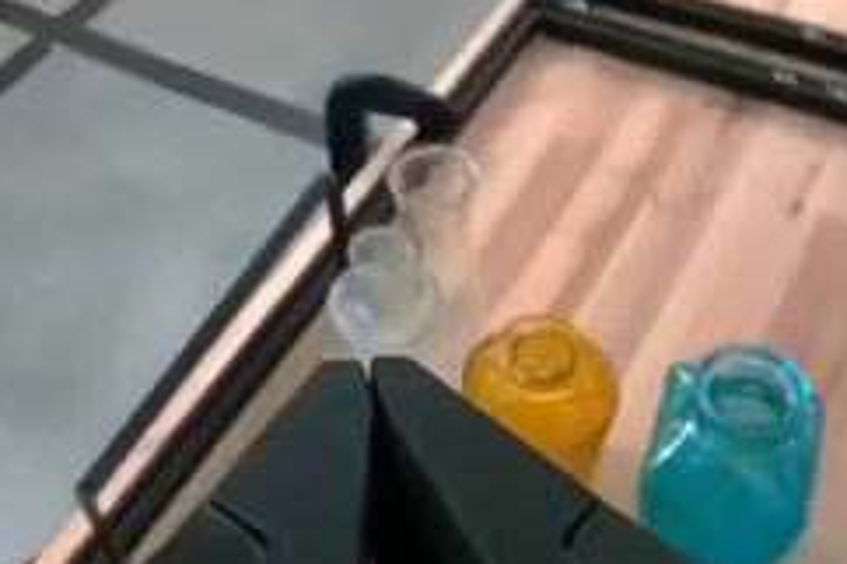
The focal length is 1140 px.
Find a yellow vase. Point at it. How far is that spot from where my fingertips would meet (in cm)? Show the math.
Where the fingertips would meet: pixel (377, 414), depth ≈ 11.0 cm
Yellow vase: pixel (540, 376), depth ≈ 51.4 cm
Forward = object depth - fingertip depth = 51.4 - 11.0 = 40.4 cm
Right of the fingertips ≈ 11.1 cm
Down from the fingertips ≈ 5.4 cm
Straight-line distance = √(forward² + right² + down²) = √(40.4² + 11.1² + 5.4²) = 42.2 cm
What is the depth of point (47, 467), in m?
1.692
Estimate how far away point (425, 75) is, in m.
2.204
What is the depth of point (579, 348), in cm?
52.5
